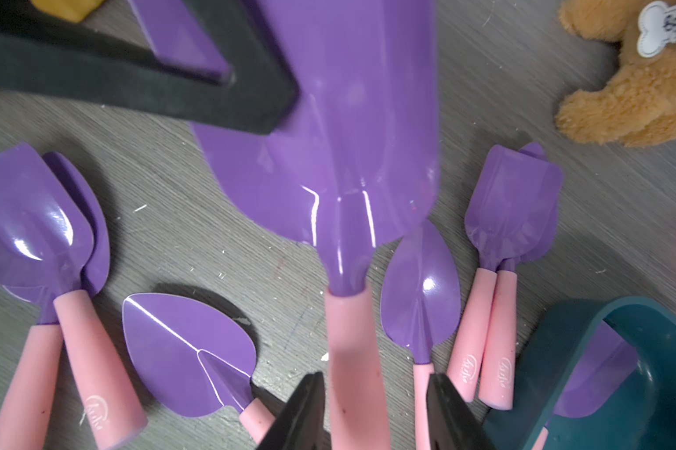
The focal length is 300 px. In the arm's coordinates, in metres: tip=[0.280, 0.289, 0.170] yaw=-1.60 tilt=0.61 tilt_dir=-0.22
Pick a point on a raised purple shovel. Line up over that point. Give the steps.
Raised purple shovel: at (350, 114)
Where the gripper would land: (383, 387)
Offset right in the image ≈ -0.013 m
Offset up in the image ≈ 0.075 m
Image right, in the arm's axes = (cos(yaw), sin(yaw)) = (cos(-1.60), sin(-1.60)) = (-0.029, -1.000)
Image up, in the arm's axes = (-sin(yaw), cos(yaw)) = (1.000, -0.029)
Move = offset right · image right + offset up · image up = -0.013 · (-0.029, -1.000) + 0.075 · (1.000, -0.029) = (0.075, 0.011) m
Goal = tip + move = (0.280, 0.289) + (0.075, 0.011) = (0.355, 0.300) m
Distance to move = √(0.075² + 0.011²) = 0.076 m
Already lined up (within 0.02 m)? 0.076 ≥ 0.02, so no
